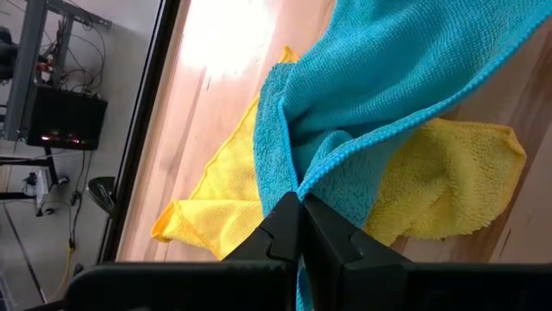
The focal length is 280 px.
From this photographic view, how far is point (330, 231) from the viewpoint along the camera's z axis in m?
0.072

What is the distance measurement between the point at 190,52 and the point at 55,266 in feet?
11.015

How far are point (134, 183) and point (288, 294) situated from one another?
1.418 ft

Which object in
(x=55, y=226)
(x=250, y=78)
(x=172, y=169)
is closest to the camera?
(x=250, y=78)

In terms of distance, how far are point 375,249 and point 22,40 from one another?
3.135 m

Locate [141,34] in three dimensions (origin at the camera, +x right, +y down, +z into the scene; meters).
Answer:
(-1.103, -0.996, 2.243)

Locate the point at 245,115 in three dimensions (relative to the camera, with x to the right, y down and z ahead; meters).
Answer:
(-0.033, -0.043, 0.282)

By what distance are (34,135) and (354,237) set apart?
304.9 cm

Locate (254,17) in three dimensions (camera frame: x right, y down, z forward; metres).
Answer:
(-0.026, -0.149, 0.296)

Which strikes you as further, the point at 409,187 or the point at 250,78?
the point at 250,78

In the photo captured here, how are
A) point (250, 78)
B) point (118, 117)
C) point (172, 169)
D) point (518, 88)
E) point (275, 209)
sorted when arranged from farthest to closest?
point (118, 117) > point (172, 169) > point (250, 78) > point (518, 88) > point (275, 209)

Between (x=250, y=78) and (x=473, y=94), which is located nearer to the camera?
(x=473, y=94)

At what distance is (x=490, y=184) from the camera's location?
0.155 metres

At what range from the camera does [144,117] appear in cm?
39.8

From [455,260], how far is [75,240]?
3.207m

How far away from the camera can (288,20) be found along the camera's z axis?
0.268m

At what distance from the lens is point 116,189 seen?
0.411 m

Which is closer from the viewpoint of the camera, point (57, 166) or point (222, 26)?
point (222, 26)

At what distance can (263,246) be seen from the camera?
6.3 centimetres

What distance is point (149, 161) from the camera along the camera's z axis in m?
0.392

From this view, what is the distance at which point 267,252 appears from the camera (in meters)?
0.061

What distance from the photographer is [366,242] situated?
0.066 m

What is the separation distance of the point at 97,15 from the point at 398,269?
3.432m
